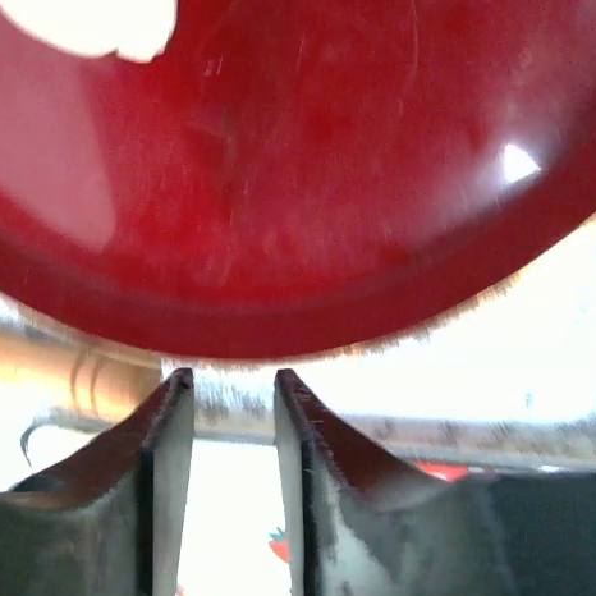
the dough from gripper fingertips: 11.0cm.
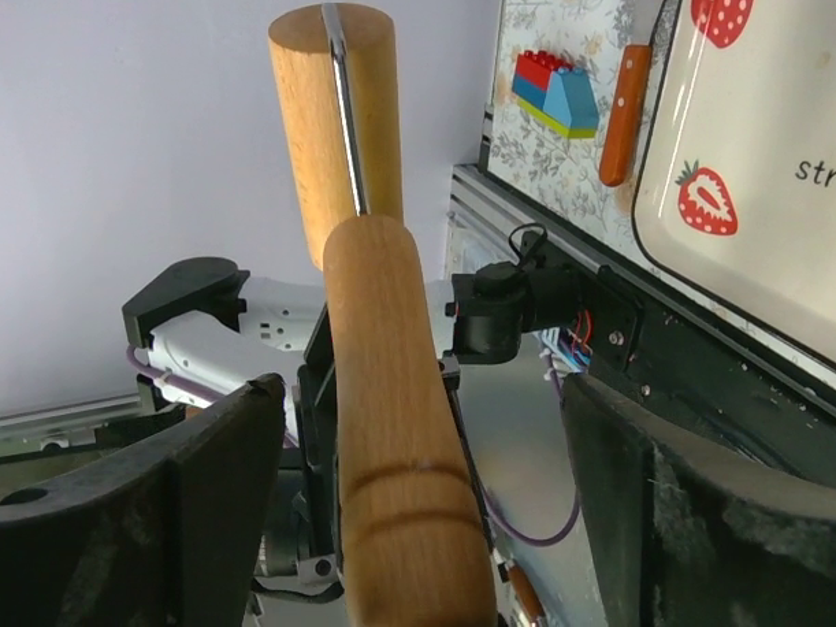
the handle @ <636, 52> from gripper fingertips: 43.0cm.
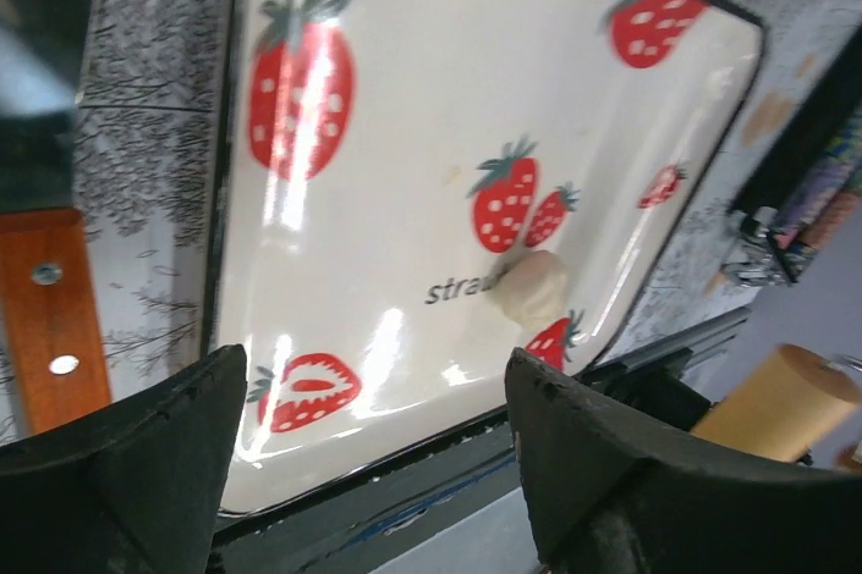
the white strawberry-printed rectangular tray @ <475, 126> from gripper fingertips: 12.5cm.
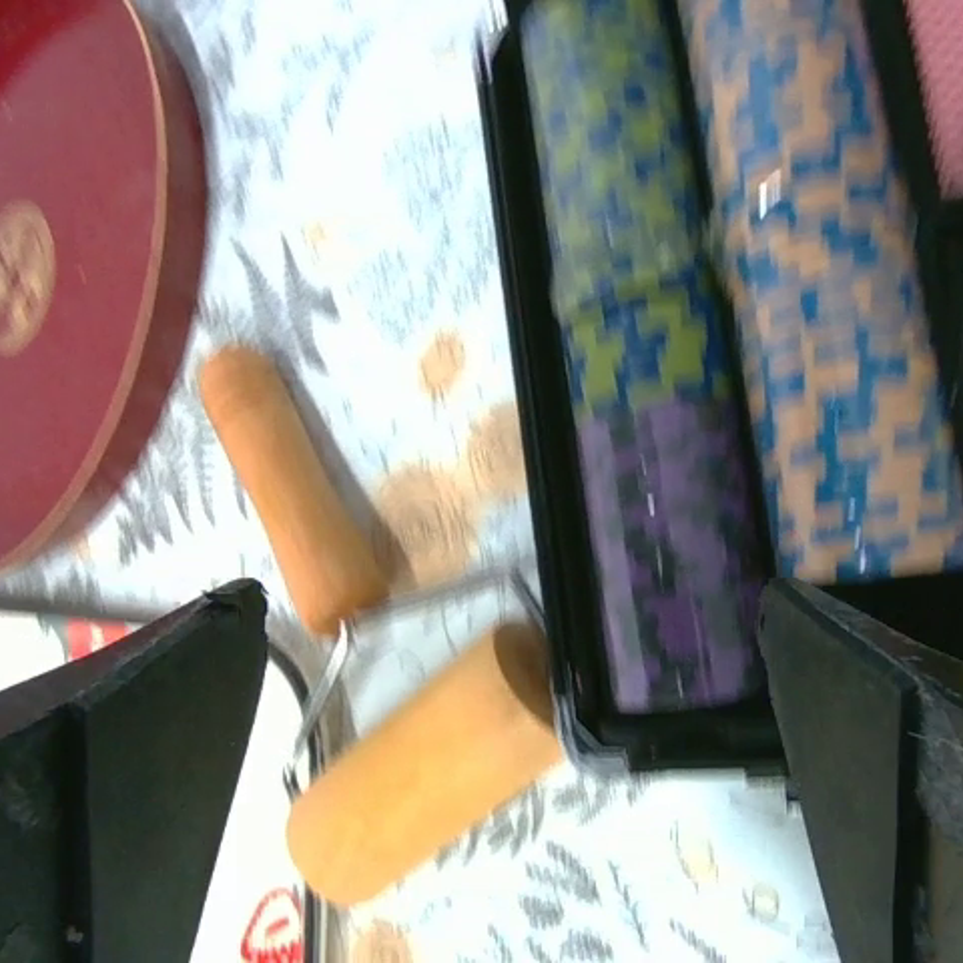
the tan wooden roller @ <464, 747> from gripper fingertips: 8.8cm.
